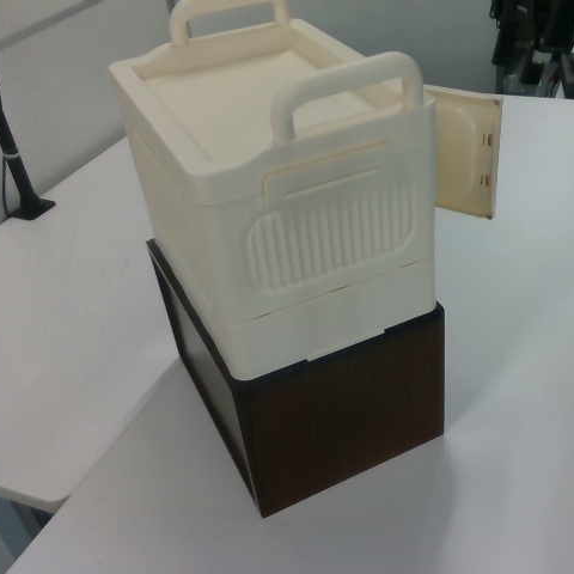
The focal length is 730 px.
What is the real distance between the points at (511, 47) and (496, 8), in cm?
4.6
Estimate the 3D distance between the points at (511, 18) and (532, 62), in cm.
8.7
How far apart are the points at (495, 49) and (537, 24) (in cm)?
8.7
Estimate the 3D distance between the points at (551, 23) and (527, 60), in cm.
5.2
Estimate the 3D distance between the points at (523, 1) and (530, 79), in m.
0.09
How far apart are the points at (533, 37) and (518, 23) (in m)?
0.07
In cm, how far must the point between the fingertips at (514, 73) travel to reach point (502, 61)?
3.4
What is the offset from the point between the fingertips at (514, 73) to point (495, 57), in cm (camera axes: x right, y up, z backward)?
-1.8, 2.4, -2.0
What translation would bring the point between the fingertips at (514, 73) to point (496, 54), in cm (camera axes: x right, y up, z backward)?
-1.7, 2.7, -1.8
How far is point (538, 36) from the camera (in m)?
0.76
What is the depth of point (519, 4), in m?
0.79
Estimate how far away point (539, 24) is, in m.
0.76
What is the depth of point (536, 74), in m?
0.79
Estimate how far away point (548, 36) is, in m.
0.74
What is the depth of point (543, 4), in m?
0.76
